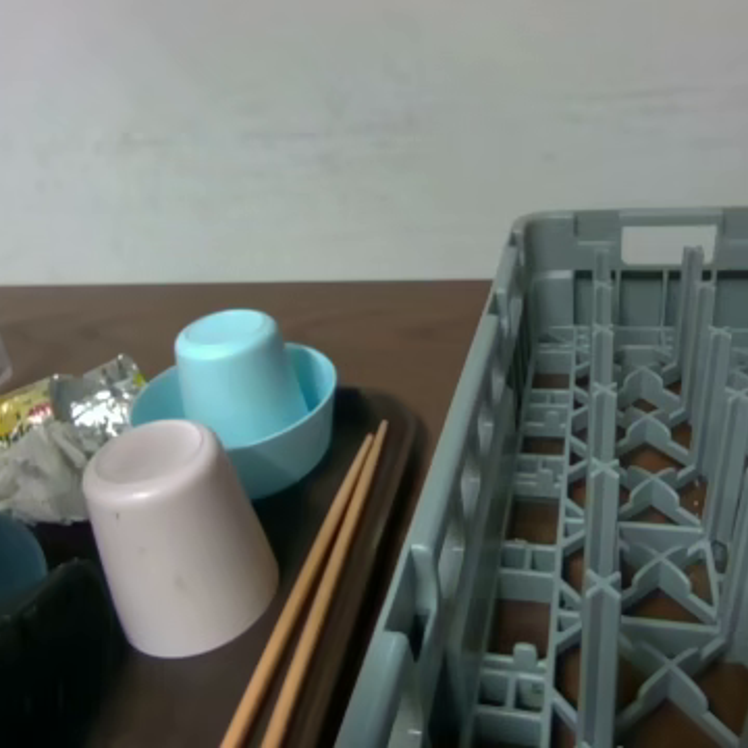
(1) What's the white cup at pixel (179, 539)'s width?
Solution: 2.4 in
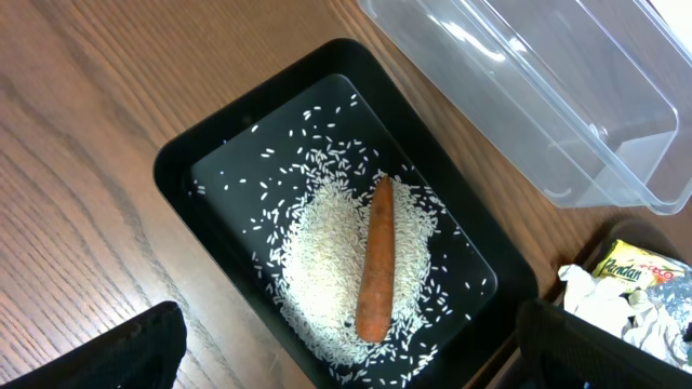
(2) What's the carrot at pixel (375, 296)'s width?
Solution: 0.9 in
